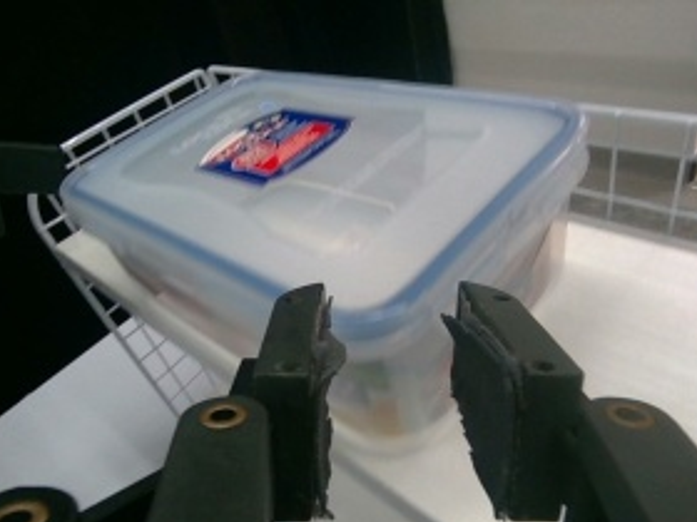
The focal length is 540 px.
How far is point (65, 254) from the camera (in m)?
0.332
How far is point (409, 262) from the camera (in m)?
0.143
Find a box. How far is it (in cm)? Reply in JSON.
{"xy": [374, 187], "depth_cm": 17.4}
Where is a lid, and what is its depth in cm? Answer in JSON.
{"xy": [312, 180], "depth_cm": 18.5}
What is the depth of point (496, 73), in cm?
170.9
